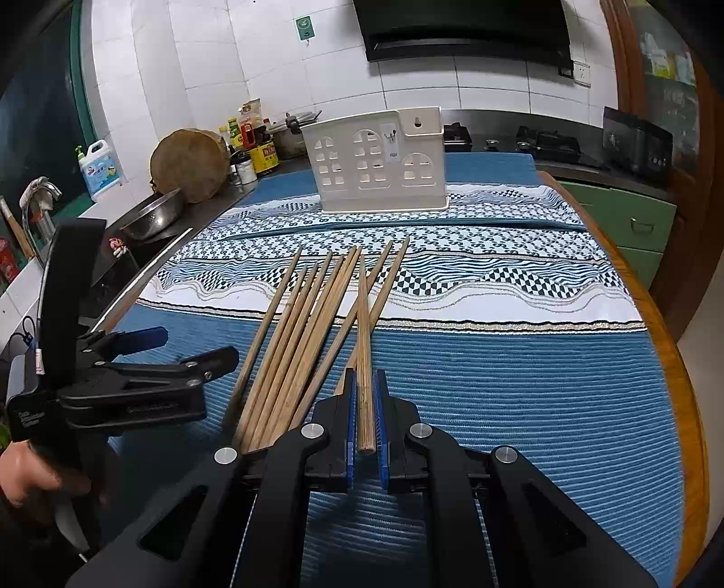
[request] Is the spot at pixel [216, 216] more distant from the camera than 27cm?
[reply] Yes.
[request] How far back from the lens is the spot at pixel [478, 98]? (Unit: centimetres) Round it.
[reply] The camera is 87cm from the spot at pixel [478, 98].
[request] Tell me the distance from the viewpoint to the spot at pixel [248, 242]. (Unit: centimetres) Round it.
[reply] About 39cm from the camera.
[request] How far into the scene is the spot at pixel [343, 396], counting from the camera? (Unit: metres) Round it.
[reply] Roughly 0.10m.
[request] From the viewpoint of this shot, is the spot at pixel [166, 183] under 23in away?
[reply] No.
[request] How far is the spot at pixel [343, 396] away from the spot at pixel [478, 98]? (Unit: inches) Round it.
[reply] roughly 52in
